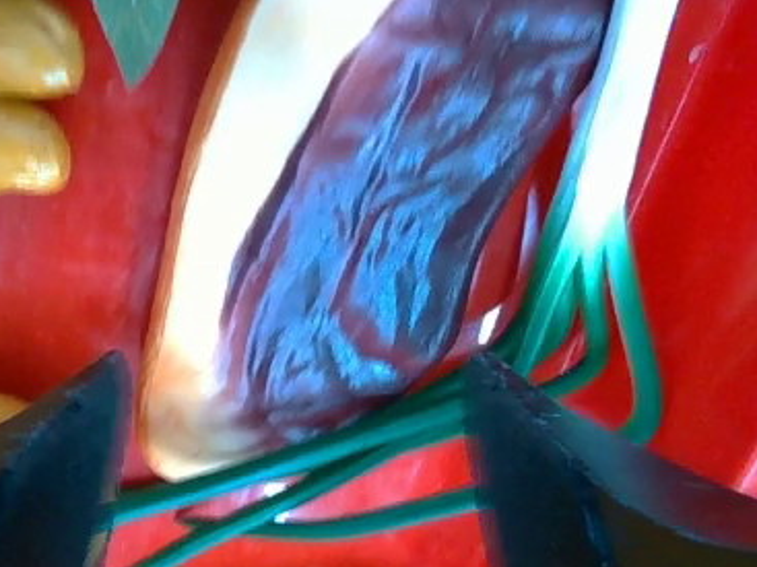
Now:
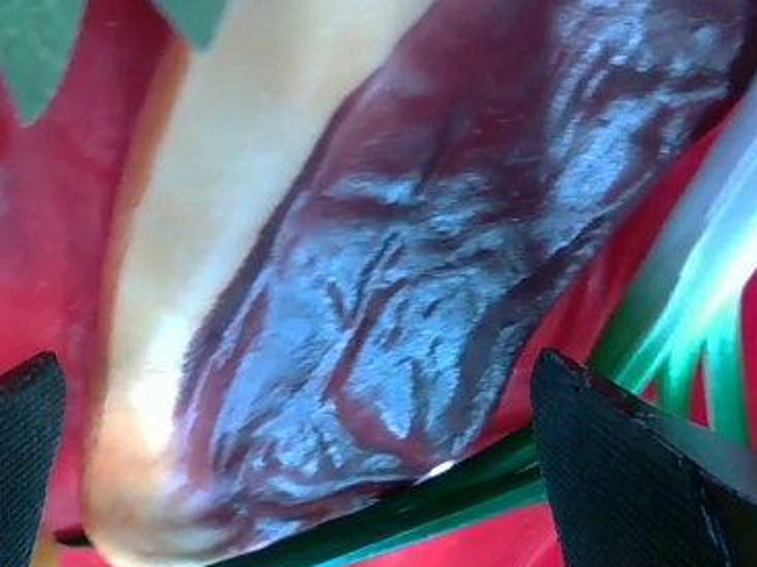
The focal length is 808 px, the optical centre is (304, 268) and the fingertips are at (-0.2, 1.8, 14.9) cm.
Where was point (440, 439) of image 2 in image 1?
[419, 342]
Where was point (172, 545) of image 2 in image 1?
[213, 446]
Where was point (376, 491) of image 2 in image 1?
[371, 402]
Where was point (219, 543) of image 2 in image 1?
[251, 444]
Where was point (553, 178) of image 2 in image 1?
[483, 121]
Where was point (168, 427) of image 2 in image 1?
[214, 336]
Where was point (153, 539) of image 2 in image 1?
[198, 441]
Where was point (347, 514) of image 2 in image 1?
[349, 424]
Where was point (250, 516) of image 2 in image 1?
[275, 422]
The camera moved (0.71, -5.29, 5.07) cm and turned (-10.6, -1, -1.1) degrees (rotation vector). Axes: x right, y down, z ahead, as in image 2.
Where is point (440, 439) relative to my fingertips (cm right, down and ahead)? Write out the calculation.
Match in image 1: (419, 342)
Lens distortion: small
Without the rotation = (419, 342) rotated by (10.6, 1, 1.1) degrees = (433, 194)
Shift in y = 194 - 439 = -245 px
Pixels from centre = 194 - 268 = -74 px
Depth = (focal length * move down - pixels from centre * move ahead) / shift = (808 * (-5.29) - (-74) * 5.07) / (-245) = (-4274.32 - (-375.18)) / (-245) = -3899.14 / (-245) = 15.9 cm
Right of the camera = (x - centre x) * depth / focal length = (440 - 304) * 15.9 / 808 = 2.7 cm
Down from the camera = (y - centre y) * depth / focal length = (439 - 268) * 15.9 / 808 = 3.4 cm
From the fingertips = (right, down, depth) - fingertips = (2.7, 3.4, 15.9) - (-0.2, 1.8, 14.9) = (2.9, 1.6, 1.0) cm
Would closing now pinch that exact spot? maybe
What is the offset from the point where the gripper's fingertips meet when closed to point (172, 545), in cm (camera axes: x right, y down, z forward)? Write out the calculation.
Match in image 1: (213, 446)
Lens distortion: small
Without the rotation = (213, 446) rotated by (10.6, 1, 1.1) degrees = (227, 292)
Shift in y = 292 - 545 = -253 px
Pixels from centre = 292 - 268 = 24 px
Depth = (focal length * move down - pixels from centre * move ahead) / shift = (808 * (-5.29) - 24 * 5.07) / (-253) = (-4274.32 - 121.68) / (-253) = -4396 / (-253) = 17.4 cm
Right of the camera = (x - centre x) * depth / focal length = (172 - 304) * 17.4 / 808 = -2.8 cm
Down from the camera = (y - centre y) * depth / focal length = (545 - 268) * 17.4 / 808 = 6.0 cm
From the fingertips = (right, down, depth) - fingertips = (-2.8, 6.0, 17.4) - (-0.2, 1.8, 14.9) = (-2.6, 4.2, 2.5) cm
Would closing now pinch that exact spot? no
